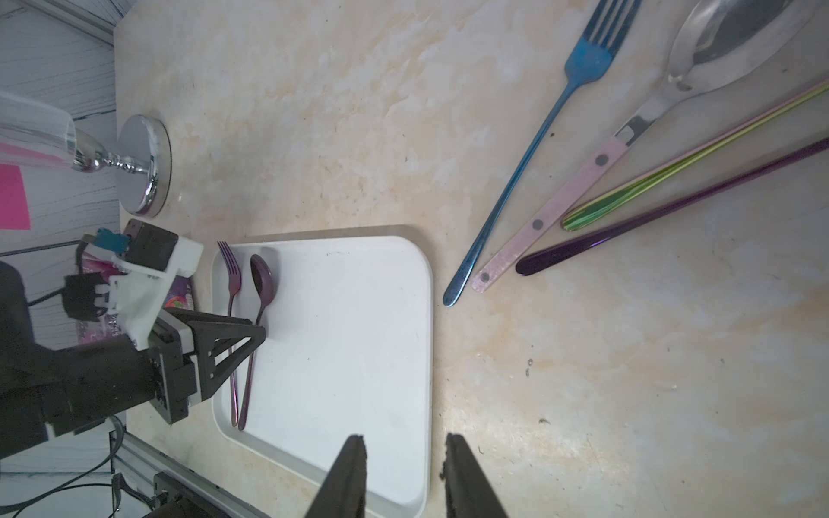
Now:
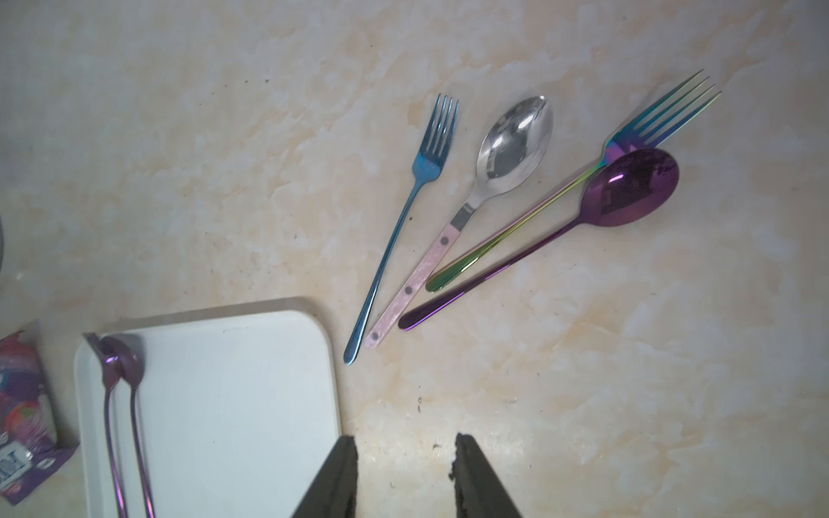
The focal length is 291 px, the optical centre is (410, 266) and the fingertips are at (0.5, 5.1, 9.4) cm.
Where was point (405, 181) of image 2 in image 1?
[552, 85]
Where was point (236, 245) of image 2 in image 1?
[345, 169]
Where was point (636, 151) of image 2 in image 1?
out of view
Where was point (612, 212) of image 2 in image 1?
out of view
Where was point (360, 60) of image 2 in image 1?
out of view
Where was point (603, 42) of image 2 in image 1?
out of view
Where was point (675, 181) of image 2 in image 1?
out of view
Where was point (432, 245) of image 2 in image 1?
[578, 169]
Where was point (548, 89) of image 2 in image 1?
out of view
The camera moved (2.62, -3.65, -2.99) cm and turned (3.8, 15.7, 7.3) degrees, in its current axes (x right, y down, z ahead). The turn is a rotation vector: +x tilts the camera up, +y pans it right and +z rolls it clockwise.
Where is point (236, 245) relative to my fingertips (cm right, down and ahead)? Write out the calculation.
Match in image 1: (345, 169)
Lens distortion: small, but non-square pixels can throw off triangulation
Depth ≈ 27.8 cm
Right of the camera = (x − centre x) × depth / focal length = (236 − 410) × 27.8 / 291 = -16.6 cm
Down from the camera = (y − centre y) × depth / focal length = (245 − 266) × 27.8 / 291 = -2.0 cm
Offset = (right, down, depth) − fingertips = (-16.6, -2.0, 27.8) − (0.5, 5.1, 9.4) = (-17.1, -7.1, 18.4) cm
Between the fingers? no
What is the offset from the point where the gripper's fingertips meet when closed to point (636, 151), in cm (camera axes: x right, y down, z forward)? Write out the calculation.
Match in image 1: out of view, so can't triangulate
Depth ≈ 18.9 cm
Right of the camera ≈ 14.7 cm
Down from the camera ≈ -7.0 cm
Offset = (right, down, depth) − fingertips = (14.7, -7.0, 18.9) − (0.5, 5.1, 9.4) = (14.2, -12.1, 9.5) cm
Between the fingers? no
